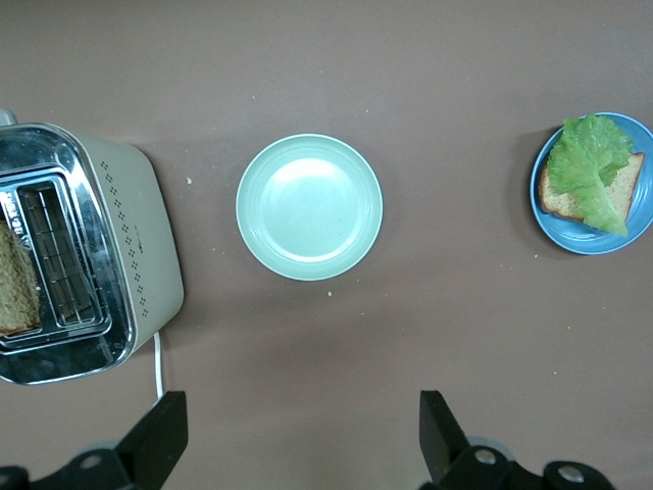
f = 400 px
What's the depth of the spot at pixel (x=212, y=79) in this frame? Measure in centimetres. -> 53.0 cm
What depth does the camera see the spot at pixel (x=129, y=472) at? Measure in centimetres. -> 11.0 cm
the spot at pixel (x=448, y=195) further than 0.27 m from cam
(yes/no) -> yes
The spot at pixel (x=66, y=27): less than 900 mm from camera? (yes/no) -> yes
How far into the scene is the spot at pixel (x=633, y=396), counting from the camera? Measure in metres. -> 0.627 m
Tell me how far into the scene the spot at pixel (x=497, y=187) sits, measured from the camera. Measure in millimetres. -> 570 mm
